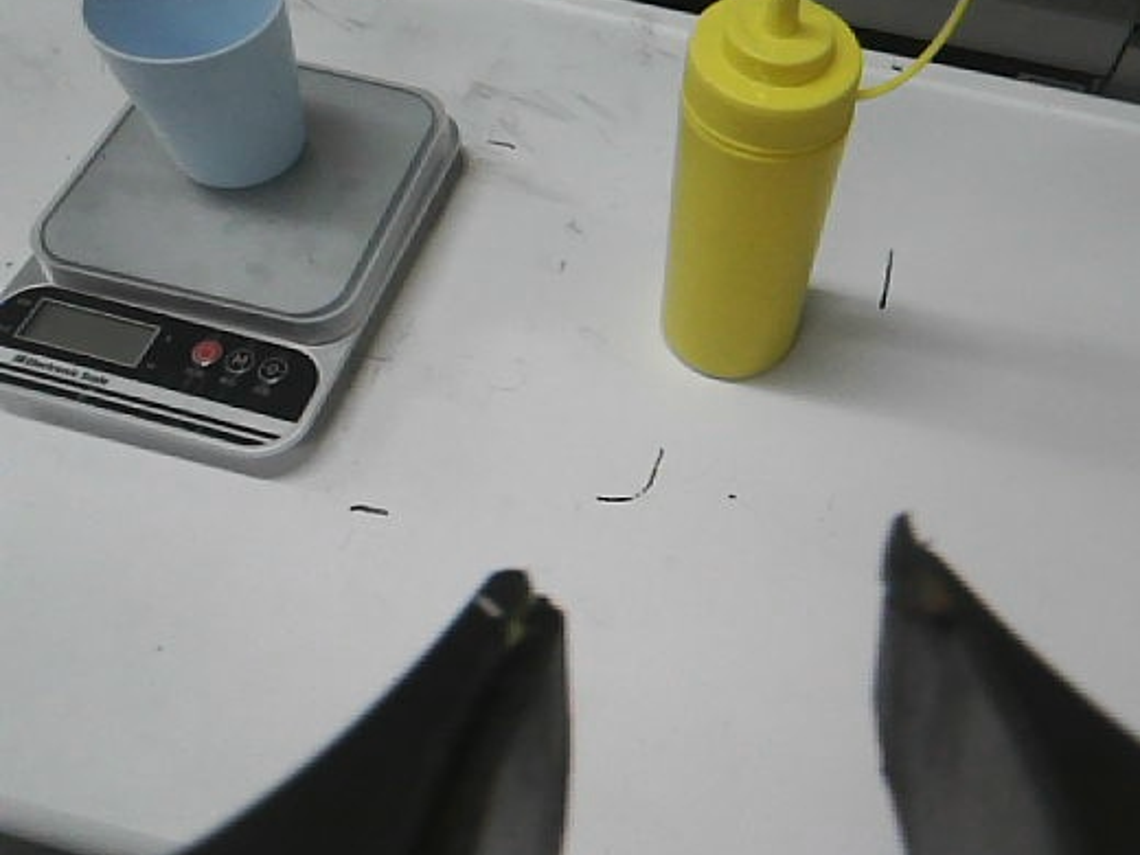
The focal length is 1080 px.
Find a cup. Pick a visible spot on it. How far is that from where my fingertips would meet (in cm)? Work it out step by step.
Where the fingertips would meet: pixel (722, 641), depth ~ 11.7 cm
Cup: pixel (183, 14), depth ~ 45.5 cm
Forward = object depth - fingertip depth = 45.5 - 11.7 = 33.8 cm
Right of the fingertips ~ -21.7 cm
Down from the fingertips ~ -17.0 cm
Straight-line distance = sqrt(forward**2 + right**2 + down**2) = sqrt(33.8**2 + (-21.7)**2 + (-17.0)**2) = 43.6 cm
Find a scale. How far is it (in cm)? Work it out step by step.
Position in the image: (183, 316)
Opposite edges: (75, 173), (370, 329)
Apparent size = sqrt((370 - 75)**2 + (329 - 173)**2) = 334 px
True size ~ 14.8 cm
Depth = focal length * true size / apparent size = 1080 * 14.8 / 334 = 47.9 cm
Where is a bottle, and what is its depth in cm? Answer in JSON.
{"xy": [772, 95], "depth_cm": 35.4}
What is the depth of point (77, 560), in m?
0.415
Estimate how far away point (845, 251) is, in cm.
53.7
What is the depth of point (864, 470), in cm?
46.6
